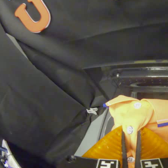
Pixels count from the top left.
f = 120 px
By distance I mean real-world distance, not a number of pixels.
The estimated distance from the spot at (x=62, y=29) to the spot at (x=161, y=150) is 70.4 centimeters.
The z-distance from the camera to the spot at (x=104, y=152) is 8.4 centimeters.
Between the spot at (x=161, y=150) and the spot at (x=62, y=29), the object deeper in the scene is the spot at (x=62, y=29).
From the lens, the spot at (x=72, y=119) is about 123.1 centimeters away.
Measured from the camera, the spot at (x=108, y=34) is 54.4 centimeters away.
